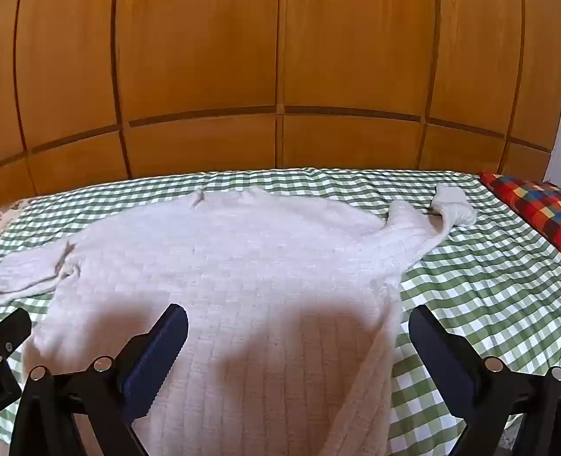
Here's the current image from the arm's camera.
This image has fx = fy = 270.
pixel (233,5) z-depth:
16.7 inches
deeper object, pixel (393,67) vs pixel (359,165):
pixel (359,165)
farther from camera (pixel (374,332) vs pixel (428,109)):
pixel (428,109)
